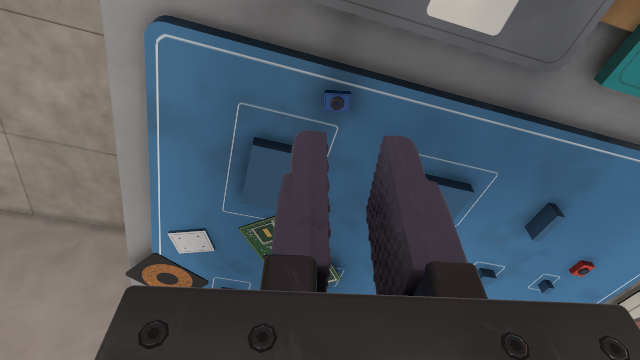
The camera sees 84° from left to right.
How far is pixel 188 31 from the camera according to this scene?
0.474ft

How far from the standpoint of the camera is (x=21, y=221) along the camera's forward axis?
131.7 centimetres

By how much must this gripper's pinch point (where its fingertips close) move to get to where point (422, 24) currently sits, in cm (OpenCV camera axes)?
(2.8, -5.6, 0.1)

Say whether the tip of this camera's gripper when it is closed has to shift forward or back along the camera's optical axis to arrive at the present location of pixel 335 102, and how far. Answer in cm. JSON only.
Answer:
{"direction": "forward", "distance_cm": 3.0}

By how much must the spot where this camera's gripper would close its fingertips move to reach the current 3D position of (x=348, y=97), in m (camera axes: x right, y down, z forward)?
(0.002, -0.035, 0.030)

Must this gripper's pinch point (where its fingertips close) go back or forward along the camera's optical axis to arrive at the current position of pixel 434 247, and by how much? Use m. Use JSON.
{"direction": "back", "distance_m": 0.047}

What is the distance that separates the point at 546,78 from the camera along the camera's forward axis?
167 mm

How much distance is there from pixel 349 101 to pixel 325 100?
0.011m

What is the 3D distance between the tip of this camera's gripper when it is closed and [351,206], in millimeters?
82

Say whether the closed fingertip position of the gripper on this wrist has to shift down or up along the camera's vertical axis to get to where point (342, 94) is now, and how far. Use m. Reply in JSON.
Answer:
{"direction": "up", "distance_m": 0.036}

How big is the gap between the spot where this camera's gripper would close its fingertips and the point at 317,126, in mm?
51

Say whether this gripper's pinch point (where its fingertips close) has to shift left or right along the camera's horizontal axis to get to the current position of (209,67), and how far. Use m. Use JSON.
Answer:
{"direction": "left", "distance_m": 0.058}

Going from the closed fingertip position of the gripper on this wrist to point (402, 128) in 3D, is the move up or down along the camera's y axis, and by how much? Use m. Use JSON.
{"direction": "up", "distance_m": 0.023}

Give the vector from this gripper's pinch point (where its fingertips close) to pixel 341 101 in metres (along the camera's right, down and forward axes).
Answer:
(-0.001, -0.033, 0.030)

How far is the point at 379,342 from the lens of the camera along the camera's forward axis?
60mm

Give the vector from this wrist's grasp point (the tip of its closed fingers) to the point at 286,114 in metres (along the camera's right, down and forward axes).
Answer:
(-0.026, -0.029, 0.039)

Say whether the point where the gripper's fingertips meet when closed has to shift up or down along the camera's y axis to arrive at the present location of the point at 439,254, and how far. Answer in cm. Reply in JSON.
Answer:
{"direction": "down", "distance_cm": 1.9}

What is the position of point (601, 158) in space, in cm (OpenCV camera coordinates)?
(14.7, -1.1, 18.8)
